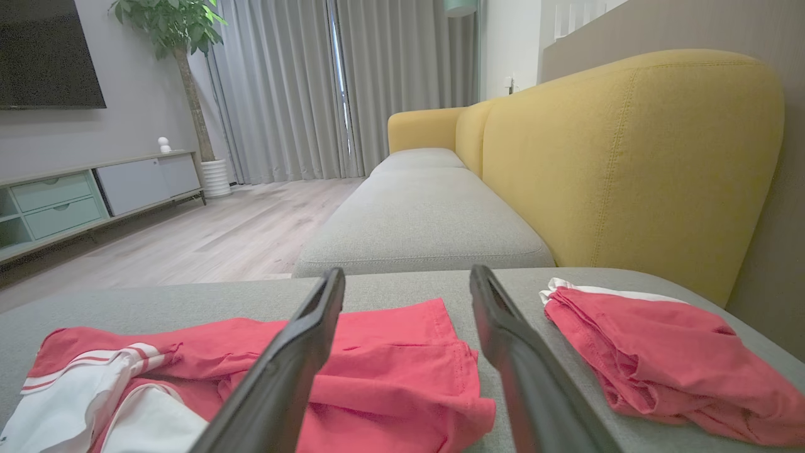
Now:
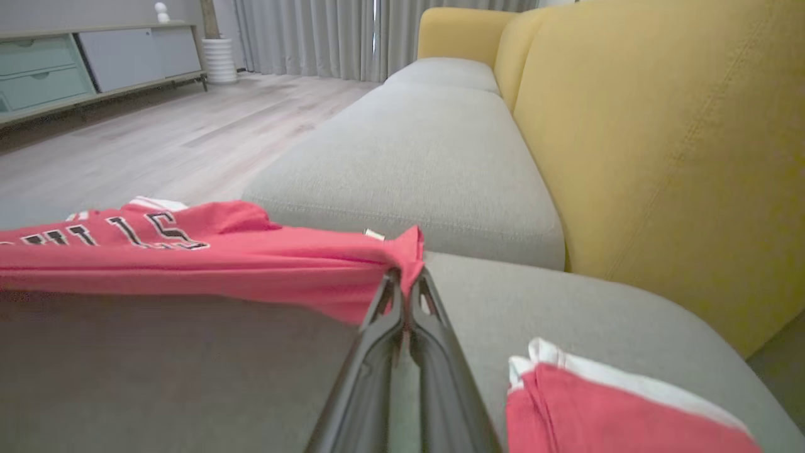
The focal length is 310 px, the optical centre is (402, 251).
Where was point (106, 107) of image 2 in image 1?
[115, 229]
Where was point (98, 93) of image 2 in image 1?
[111, 217]
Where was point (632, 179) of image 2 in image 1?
[585, 198]
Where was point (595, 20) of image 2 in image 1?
[530, 105]
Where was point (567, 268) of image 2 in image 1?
hidden
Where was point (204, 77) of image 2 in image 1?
[201, 193]
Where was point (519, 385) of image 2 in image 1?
[549, 300]
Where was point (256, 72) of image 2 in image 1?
[247, 184]
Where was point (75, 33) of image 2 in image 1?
[94, 168]
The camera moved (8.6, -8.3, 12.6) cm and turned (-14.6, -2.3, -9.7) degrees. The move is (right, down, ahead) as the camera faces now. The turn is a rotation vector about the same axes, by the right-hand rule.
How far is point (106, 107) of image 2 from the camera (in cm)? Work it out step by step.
Same point in image 1: (115, 229)
Lens distortion: too large to triangulate
Depth ≈ 205.5 cm
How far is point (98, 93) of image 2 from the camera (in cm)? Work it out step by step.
Same point in image 1: (111, 217)
Lens distortion: too large to triangulate
Depth ≈ 172.3 cm
